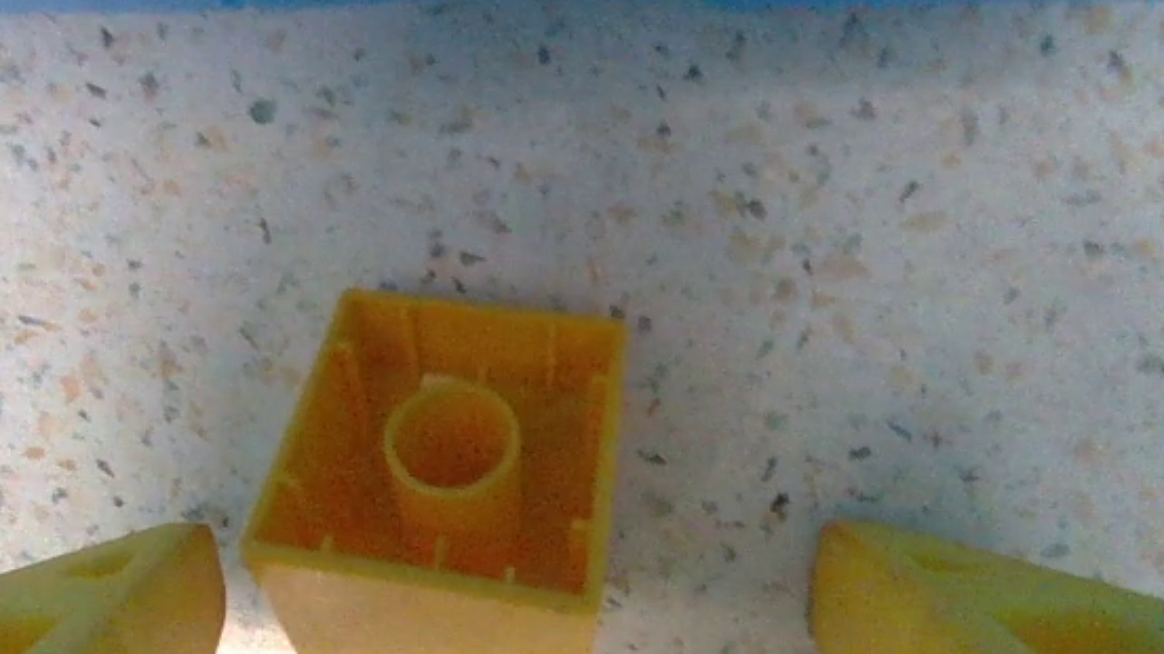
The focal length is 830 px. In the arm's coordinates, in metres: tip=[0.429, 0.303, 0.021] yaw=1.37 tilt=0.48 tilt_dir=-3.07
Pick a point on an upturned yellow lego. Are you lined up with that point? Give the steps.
Upturned yellow lego: pixel (448, 494)
Spot straight below the gripper: (515, 566)
Offset right in the picture: about -0.004 m
Offset up in the picture: about 0.013 m
Picture right, in the arm's axes = (cos(yaw), sin(yaw)) = (cos(1.37), sin(1.37)) = (0.199, 0.980)
Picture up, in the arm's axes = (-sin(yaw), cos(yaw)) = (-0.980, 0.199)
Move = offset right * picture right + offset up * picture up = -0.004 * (0.199, 0.980) + 0.013 * (-0.980, 0.199) = (-0.014, -0.001) m
Target = tip + move = (0.429, 0.303) + (-0.014, -0.001) = (0.415, 0.302) m
Distance to move = sqrt((-0.014)^2 + (-0.001)^2) = 0.014 m
Lined up (within 0.02 m)? 0.014 < 0.02, so yes
